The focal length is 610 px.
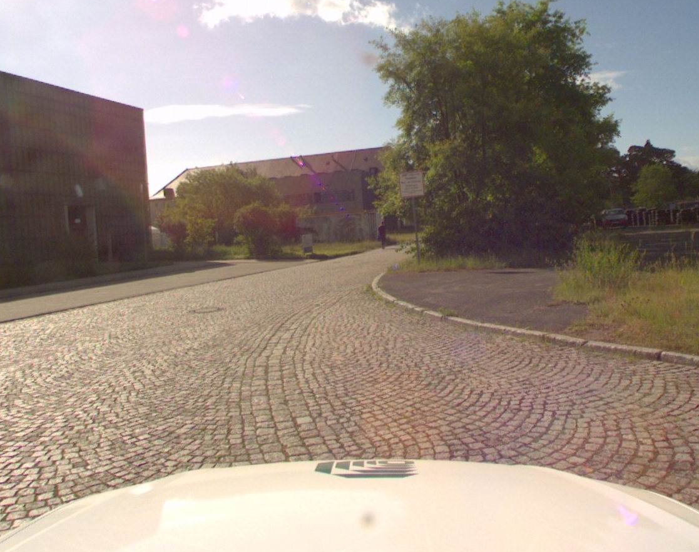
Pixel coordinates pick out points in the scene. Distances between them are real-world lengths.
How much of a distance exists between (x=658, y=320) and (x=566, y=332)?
1011 millimetres

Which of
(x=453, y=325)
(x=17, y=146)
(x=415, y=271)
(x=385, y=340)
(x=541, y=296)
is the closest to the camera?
(x=385, y=340)

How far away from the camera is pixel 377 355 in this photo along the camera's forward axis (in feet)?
23.8

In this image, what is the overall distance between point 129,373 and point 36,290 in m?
15.4

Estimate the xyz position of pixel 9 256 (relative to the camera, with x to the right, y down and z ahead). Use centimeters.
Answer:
(-1511, -90, 2721)

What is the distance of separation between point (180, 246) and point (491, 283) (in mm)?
29949

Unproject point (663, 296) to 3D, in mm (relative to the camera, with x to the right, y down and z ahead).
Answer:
(4417, 270, 8515)

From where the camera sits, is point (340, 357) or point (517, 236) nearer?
point (340, 357)

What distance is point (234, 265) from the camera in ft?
94.4

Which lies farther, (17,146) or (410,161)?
(17,146)

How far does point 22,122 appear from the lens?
31493mm

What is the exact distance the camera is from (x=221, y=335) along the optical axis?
9478mm

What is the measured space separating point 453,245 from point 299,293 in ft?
24.1

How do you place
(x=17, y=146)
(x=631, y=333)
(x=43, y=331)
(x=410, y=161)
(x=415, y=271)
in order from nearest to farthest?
(x=631, y=333), (x=43, y=331), (x=415, y=271), (x=410, y=161), (x=17, y=146)

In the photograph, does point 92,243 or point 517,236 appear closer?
point 517,236

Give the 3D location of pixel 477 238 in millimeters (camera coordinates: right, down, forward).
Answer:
(3948, -1167, 18551)

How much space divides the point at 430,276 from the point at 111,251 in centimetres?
2706

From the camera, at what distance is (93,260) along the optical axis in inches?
1212

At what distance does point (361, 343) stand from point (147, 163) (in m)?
37.1

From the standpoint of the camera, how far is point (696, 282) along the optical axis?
952 cm

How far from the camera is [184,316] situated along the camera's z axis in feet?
39.5

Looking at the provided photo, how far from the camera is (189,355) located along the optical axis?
8.14 meters

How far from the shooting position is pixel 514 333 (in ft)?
25.8
